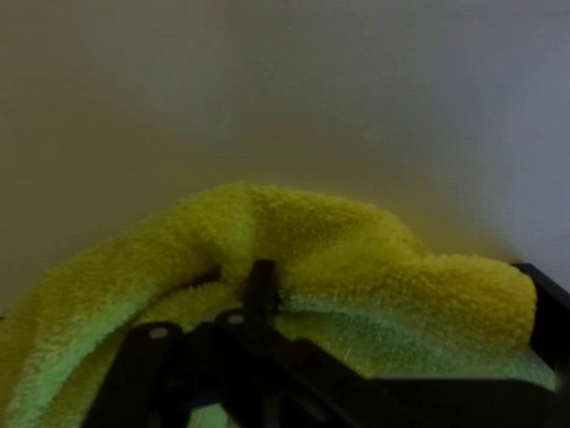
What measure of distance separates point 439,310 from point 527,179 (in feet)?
0.188

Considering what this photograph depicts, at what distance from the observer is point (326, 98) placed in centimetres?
15.0

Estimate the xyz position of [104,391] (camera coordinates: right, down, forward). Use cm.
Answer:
(-3.7, 3.6, 9.1)

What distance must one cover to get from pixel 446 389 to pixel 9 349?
0.166 m

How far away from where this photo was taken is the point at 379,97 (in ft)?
0.480

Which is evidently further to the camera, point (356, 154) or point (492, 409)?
point (356, 154)

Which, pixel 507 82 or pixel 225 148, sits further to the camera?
pixel 225 148

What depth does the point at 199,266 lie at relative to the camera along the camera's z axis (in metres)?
0.159

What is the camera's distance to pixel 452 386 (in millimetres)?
91

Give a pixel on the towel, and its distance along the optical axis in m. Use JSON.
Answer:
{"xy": [354, 237], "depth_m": 0.146}

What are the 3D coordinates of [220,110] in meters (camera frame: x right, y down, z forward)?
(-0.023, -0.037, 0.159)

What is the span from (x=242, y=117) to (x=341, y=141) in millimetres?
37

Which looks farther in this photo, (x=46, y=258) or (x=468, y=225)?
(x=46, y=258)

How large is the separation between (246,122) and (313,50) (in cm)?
3.4

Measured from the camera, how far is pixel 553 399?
7.7 centimetres

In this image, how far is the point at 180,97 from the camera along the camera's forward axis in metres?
0.161

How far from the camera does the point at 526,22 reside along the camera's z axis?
0.435 ft

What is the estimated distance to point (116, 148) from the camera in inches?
6.76
